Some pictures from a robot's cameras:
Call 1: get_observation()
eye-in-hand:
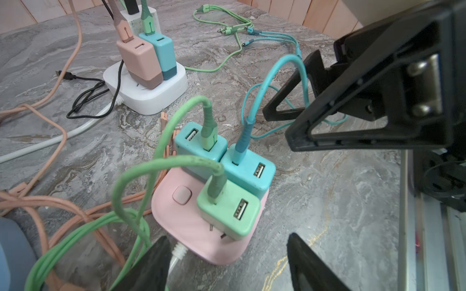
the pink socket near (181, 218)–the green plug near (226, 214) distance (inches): 2
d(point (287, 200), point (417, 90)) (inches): 6
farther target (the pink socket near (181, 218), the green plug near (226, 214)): pink socket
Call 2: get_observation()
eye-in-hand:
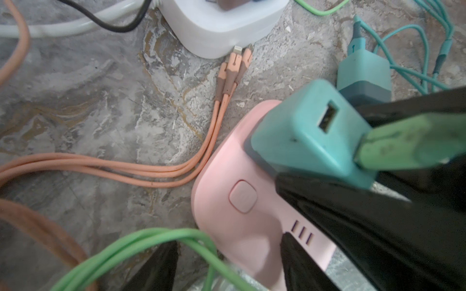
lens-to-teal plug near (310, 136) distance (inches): 2
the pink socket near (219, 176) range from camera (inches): 4
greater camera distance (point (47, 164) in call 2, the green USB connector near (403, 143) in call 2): point (47, 164) in call 2
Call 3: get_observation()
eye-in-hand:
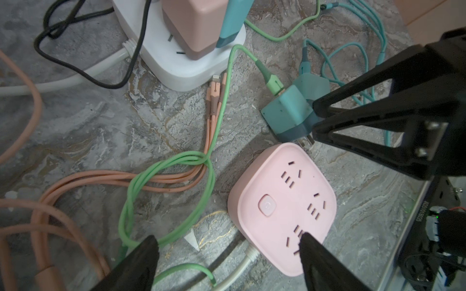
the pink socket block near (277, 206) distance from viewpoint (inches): 6
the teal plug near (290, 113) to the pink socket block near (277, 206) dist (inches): 3
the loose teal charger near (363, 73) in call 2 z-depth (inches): 6
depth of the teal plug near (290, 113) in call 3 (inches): 6
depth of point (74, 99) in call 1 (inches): 10
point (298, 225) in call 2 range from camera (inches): 4
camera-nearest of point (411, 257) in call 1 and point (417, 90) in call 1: point (417, 90) in call 1
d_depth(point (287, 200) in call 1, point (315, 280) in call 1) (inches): 5
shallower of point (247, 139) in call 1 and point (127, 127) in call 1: point (247, 139) in call 1
